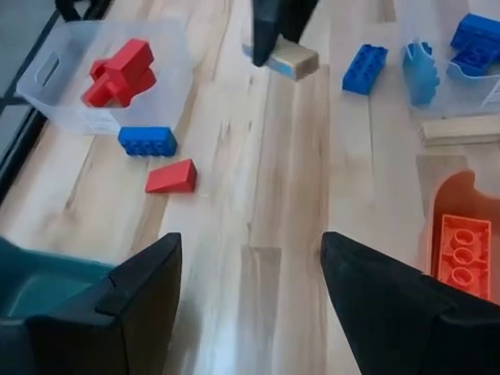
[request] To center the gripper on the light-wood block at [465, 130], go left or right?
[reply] right
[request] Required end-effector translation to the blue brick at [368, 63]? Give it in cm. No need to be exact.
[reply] 17cm to the right, then 6cm up, then 34cm forward
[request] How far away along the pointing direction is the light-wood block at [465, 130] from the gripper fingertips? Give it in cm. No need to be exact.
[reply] 24cm
